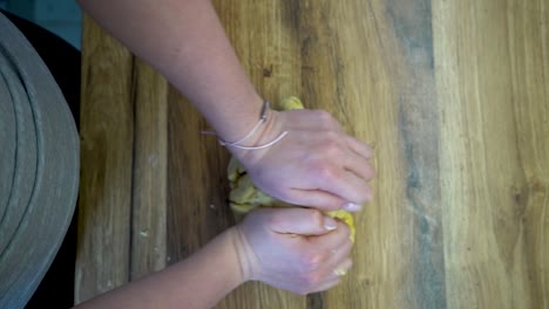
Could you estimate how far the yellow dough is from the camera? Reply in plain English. It's 664 millimetres away.
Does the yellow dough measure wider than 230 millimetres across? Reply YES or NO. NO
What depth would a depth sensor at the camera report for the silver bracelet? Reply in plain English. Maybe 603 millimetres.
